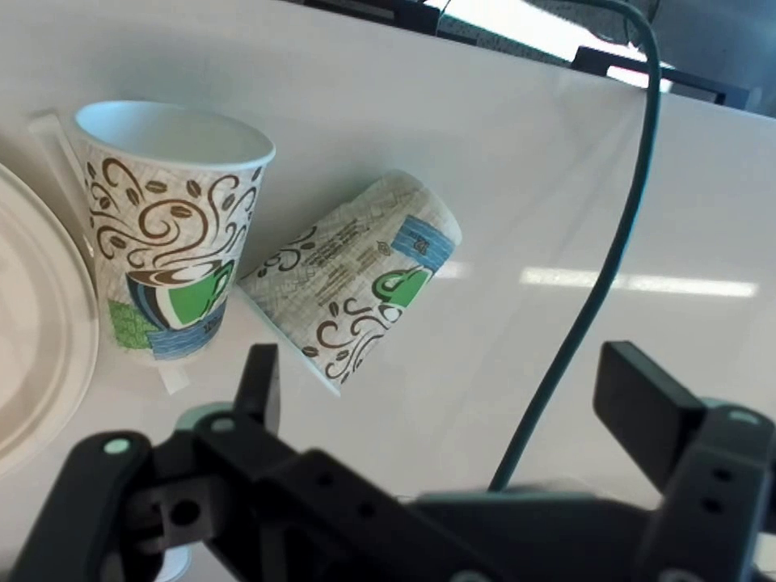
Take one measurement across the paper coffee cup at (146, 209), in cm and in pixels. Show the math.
Real size ~ 11.3 cm
Edge pixels: (111, 323), (179, 107)
Apparent size = sqrt((179 - 111)**2 + (323 - 107)**2) = 226 px
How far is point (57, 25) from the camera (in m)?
0.279
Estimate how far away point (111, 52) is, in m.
0.290
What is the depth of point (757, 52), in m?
1.552
